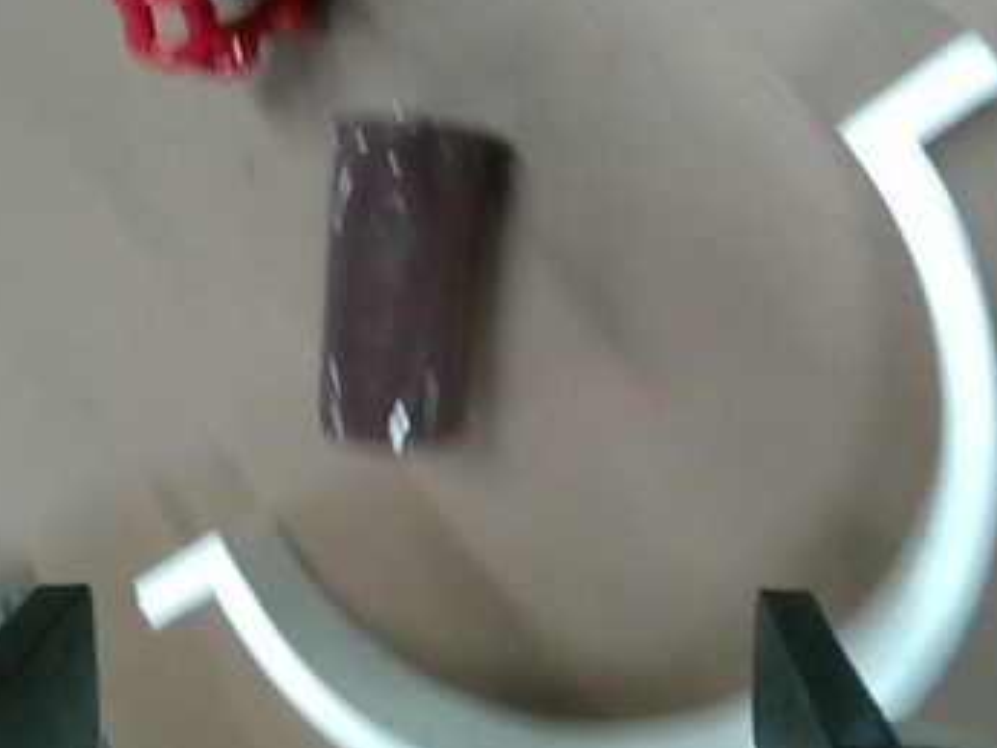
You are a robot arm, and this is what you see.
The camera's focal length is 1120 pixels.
From where this photo was taken, how far away is the dark brown electrolytic capacitor in centimetres?
20.9 cm
Give an estimate of the overall length of the dark brown electrolytic capacitor. Use centimetres.
6.2 cm
How broad is the dark brown electrolytic capacitor in centimetres?
2.9 cm
